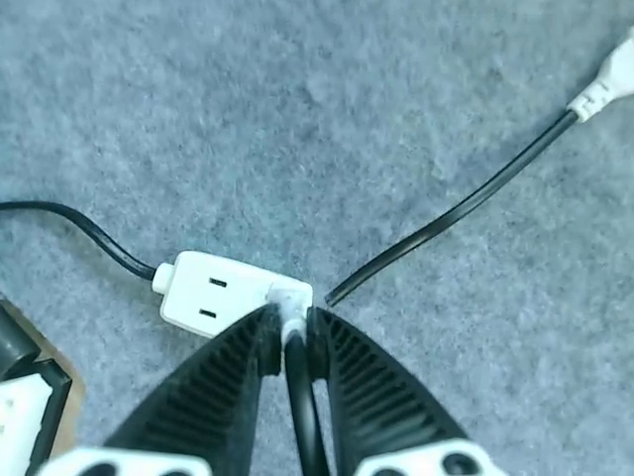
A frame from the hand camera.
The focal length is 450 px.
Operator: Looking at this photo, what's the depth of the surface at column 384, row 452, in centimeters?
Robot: The surface at column 384, row 452 sits about 7.9 cm away.
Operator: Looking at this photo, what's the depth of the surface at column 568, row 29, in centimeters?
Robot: The surface at column 568, row 29 sits about 18.5 cm away.
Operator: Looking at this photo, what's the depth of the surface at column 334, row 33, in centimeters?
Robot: The surface at column 334, row 33 sits about 18.6 cm away.
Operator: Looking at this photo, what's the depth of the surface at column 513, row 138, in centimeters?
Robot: The surface at column 513, row 138 sits about 18.3 cm away.
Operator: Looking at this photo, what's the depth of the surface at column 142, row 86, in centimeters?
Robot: The surface at column 142, row 86 sits about 18.6 cm away.
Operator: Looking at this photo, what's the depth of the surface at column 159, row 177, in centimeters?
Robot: The surface at column 159, row 177 sits about 18.4 cm away.
